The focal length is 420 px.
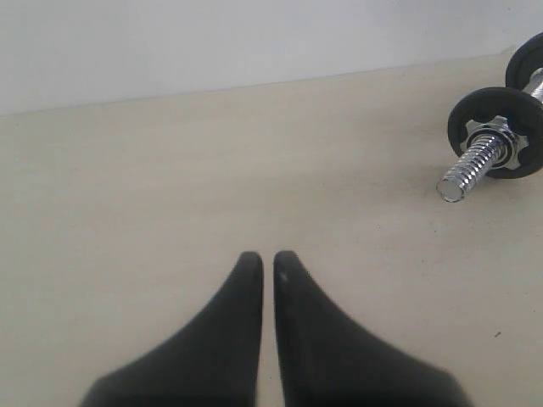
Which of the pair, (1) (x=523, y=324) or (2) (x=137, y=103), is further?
(2) (x=137, y=103)

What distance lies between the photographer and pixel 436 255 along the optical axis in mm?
297

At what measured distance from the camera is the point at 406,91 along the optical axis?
515mm

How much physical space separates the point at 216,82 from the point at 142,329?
1.201 feet

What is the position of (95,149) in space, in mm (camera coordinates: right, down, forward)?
(-198, -40, 477)

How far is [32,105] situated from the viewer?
0.56 m

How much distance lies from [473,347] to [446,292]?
0.128ft

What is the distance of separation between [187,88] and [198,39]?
0.215 ft

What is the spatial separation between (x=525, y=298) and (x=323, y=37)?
1.268ft

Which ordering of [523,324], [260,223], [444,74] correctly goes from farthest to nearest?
[444,74], [260,223], [523,324]

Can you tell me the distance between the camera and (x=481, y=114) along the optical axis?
1.046 feet

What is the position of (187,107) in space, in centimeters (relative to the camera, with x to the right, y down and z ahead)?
(-10.6, -10.1, 54.3)

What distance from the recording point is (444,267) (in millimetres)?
288

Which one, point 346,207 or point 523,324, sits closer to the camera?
point 523,324

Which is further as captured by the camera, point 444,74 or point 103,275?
point 444,74

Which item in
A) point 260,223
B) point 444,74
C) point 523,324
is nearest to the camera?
point 523,324

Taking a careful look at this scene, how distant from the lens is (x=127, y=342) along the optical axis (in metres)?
0.27

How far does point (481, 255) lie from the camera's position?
0.964ft

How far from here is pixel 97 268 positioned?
32.4 centimetres

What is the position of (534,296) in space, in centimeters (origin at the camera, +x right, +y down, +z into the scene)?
(16.7, 7.0, 26.6)

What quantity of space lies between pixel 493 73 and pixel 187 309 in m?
0.47

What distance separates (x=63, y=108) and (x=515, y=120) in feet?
1.76

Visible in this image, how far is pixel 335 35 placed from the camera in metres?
0.54
